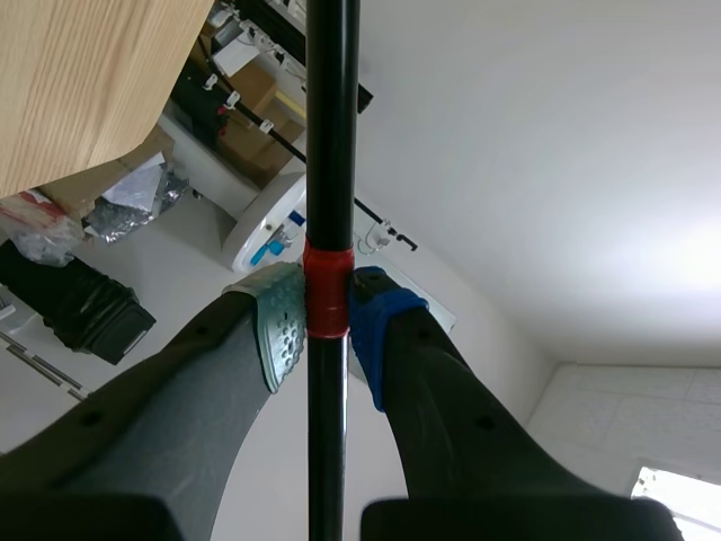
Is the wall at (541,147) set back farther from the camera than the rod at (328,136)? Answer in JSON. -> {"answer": true}
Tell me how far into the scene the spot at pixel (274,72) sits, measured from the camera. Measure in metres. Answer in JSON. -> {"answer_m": 2.022}
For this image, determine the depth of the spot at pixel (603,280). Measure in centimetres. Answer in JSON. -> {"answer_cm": 180.5}
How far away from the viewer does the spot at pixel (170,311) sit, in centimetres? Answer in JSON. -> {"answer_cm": 221.1}
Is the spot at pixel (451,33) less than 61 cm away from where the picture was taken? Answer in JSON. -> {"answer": false}
